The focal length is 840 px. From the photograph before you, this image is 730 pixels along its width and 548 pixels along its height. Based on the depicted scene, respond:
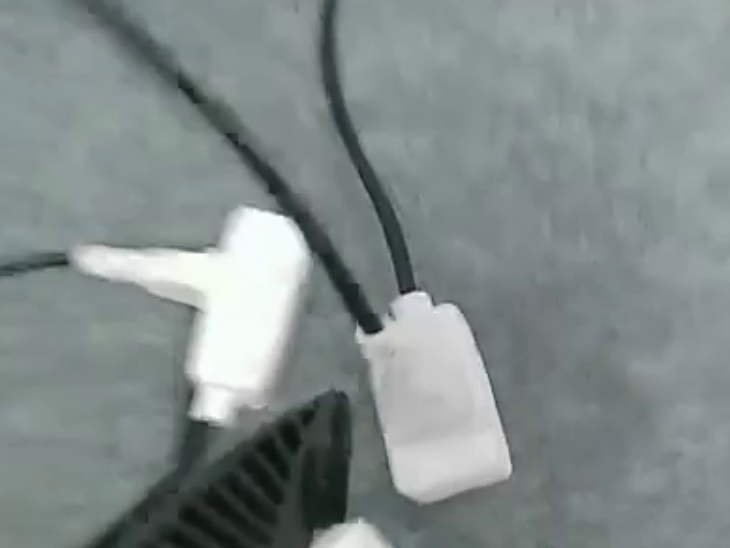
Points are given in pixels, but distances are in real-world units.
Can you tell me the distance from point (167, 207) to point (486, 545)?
13.4cm

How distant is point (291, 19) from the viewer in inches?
11.35

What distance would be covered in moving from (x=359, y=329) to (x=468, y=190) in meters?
0.06

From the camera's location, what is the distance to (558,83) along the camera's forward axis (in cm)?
29.6

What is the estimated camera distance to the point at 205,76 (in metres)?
0.28

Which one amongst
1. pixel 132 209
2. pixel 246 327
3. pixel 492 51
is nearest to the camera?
pixel 246 327

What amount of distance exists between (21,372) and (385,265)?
0.10m

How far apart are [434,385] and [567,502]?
0.172 ft

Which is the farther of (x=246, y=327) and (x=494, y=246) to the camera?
(x=494, y=246)

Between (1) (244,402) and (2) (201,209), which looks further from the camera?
(2) (201,209)

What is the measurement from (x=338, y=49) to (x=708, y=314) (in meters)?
0.15

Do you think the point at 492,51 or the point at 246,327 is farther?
the point at 492,51

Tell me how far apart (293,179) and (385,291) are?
4.6 centimetres

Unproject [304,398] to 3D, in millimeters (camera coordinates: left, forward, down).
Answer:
(17, 240, 35)

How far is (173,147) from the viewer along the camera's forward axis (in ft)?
0.86

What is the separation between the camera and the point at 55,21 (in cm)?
27.3

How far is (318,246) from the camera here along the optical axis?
0.26 m

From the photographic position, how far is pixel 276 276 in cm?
22.4

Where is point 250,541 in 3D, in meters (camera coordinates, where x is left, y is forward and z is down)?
(0.013, 0.098, 0.031)

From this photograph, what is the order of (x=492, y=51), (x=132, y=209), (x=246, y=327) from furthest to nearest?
(x=492, y=51) > (x=132, y=209) > (x=246, y=327)

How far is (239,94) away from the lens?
0.27 m

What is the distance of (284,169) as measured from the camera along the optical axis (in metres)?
0.27

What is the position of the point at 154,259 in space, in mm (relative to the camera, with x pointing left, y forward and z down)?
(56, 233, -4)
